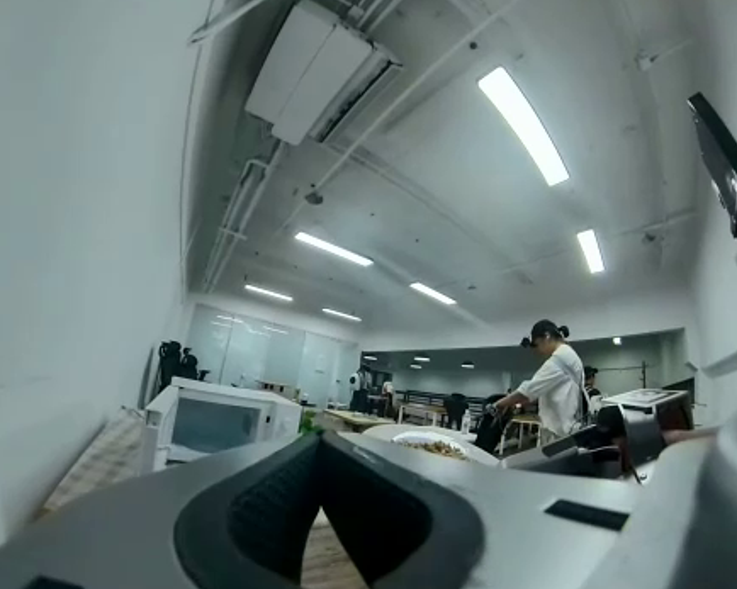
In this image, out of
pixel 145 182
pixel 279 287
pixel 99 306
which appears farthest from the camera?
pixel 279 287

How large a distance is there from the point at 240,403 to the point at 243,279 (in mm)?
5212

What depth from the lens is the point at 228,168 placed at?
282.4 centimetres

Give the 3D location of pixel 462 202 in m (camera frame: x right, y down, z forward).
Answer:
(1.222, -1.164, 3.230)

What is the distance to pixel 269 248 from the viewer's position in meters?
5.247

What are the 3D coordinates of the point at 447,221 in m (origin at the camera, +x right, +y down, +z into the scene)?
(1.071, -0.975, 3.444)

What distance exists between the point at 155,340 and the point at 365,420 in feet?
7.825

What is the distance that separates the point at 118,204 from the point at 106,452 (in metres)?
0.773

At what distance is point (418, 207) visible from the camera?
11.936 feet

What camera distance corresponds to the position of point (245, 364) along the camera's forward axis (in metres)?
4.866

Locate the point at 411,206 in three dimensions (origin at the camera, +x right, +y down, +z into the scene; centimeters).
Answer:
(63.2, -124.7, 362.4)

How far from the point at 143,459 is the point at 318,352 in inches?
215.50

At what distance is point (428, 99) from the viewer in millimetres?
2034

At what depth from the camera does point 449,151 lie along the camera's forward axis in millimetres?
2555

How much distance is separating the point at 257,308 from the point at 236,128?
3951 mm

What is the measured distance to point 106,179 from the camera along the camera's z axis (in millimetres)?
404

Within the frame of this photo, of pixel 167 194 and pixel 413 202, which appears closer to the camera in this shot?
pixel 167 194

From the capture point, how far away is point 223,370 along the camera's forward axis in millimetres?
4617

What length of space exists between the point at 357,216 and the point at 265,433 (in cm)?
364.1

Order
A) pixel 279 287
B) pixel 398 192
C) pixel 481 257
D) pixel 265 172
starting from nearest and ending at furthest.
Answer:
pixel 265 172 < pixel 398 192 < pixel 481 257 < pixel 279 287

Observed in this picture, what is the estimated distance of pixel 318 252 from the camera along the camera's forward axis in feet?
17.166

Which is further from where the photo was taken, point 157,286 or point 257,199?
point 257,199

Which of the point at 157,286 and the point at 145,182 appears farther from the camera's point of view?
the point at 157,286
